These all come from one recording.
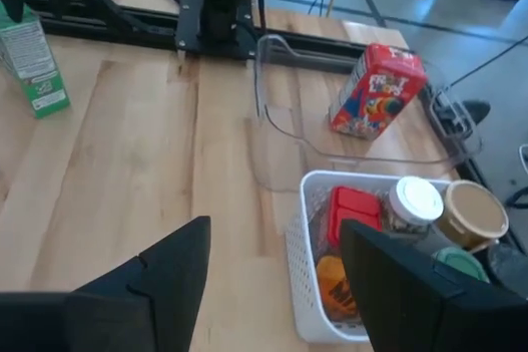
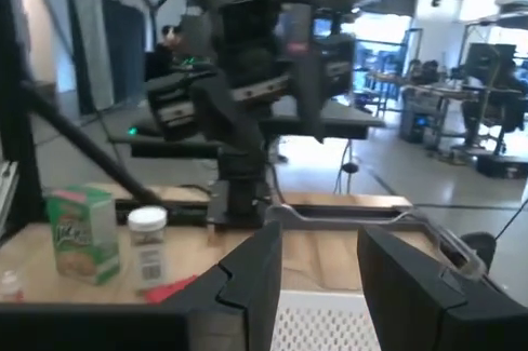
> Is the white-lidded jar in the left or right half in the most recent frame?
left
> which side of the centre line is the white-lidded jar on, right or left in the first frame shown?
right
